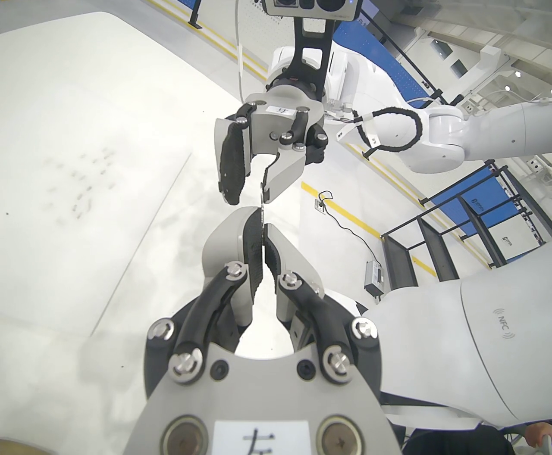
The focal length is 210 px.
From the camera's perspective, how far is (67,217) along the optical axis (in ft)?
0.665

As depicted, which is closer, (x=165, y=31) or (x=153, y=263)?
(x=153, y=263)

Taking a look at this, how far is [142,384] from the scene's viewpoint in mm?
179

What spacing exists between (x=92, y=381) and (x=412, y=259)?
2.766 m

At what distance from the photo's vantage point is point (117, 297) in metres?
0.198

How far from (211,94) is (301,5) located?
1.393 ft

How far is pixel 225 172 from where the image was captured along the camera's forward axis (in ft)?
0.482

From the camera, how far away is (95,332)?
177 mm

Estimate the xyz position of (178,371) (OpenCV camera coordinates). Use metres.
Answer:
(-0.026, 0.041, 0.057)

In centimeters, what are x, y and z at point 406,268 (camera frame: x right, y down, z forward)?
(135.7, 40.4, 197.2)

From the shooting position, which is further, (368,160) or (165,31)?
(368,160)

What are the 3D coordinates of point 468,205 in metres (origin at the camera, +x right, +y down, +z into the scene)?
(1.585, -0.171, 1.544)

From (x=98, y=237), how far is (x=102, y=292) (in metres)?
0.060

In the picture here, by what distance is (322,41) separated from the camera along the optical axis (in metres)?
0.169

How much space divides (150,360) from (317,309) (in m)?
0.059

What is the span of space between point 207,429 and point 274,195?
0.398ft

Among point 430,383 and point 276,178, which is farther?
point 430,383

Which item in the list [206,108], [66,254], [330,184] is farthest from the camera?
[330,184]

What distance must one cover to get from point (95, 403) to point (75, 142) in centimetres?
28.4

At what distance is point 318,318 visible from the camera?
0.073 m

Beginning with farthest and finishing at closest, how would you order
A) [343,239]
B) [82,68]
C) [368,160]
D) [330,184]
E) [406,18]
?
[406,18]
[368,160]
[330,184]
[343,239]
[82,68]

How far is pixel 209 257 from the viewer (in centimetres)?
9.7

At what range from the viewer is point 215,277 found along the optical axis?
0.278ft
